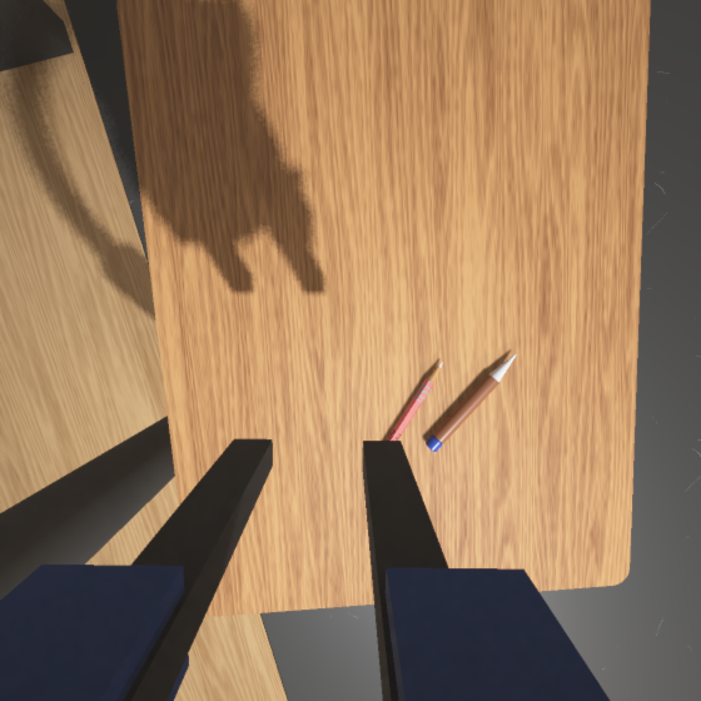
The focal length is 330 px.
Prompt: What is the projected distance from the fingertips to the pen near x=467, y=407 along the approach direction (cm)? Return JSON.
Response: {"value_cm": 11.1}

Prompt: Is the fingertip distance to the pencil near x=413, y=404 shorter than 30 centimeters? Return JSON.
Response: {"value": true}

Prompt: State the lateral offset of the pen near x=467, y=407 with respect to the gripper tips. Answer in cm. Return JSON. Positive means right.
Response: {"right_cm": 9.6}

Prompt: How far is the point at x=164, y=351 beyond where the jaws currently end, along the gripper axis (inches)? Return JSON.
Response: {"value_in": 4.7}

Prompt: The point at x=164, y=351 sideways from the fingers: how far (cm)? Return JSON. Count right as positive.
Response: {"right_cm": -11.9}

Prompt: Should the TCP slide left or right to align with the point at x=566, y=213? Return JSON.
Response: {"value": "right"}

